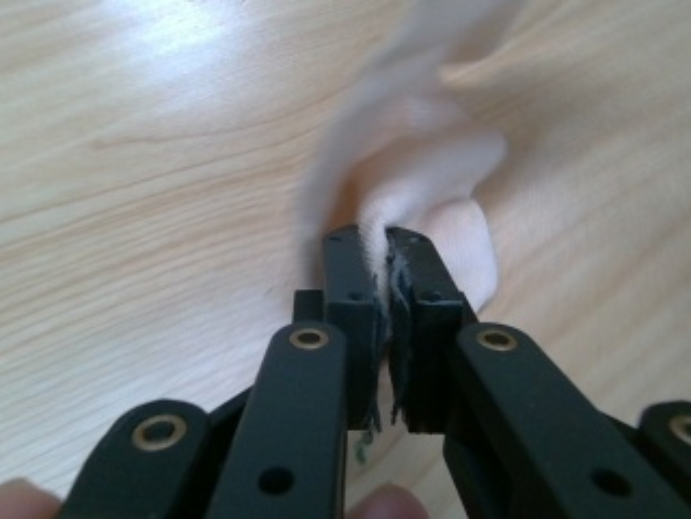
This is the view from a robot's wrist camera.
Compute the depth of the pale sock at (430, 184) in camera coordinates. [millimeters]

I'd estimate 119 mm.

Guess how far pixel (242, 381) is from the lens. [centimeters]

It's about 10.6 cm away.

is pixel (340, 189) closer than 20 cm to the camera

yes

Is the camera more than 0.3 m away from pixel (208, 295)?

no

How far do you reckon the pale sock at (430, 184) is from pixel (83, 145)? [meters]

They're about 0.095 m apart.

